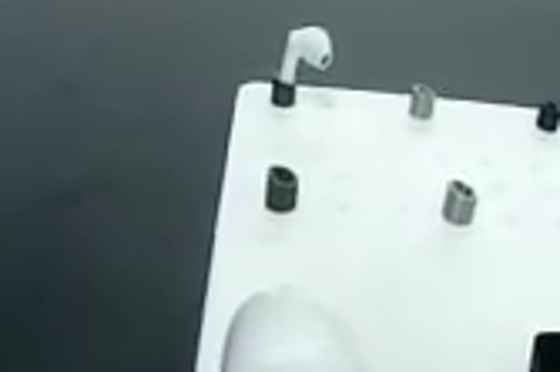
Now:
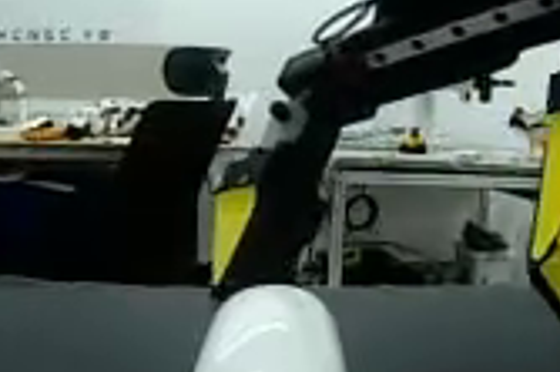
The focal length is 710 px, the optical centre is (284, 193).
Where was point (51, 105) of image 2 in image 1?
out of view
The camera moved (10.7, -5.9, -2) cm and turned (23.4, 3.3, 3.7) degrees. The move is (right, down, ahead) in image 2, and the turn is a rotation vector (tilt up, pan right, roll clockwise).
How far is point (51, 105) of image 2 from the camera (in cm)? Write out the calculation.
In image 1: out of view, so can't triangulate
Depth by eye ≈ 296.7 cm
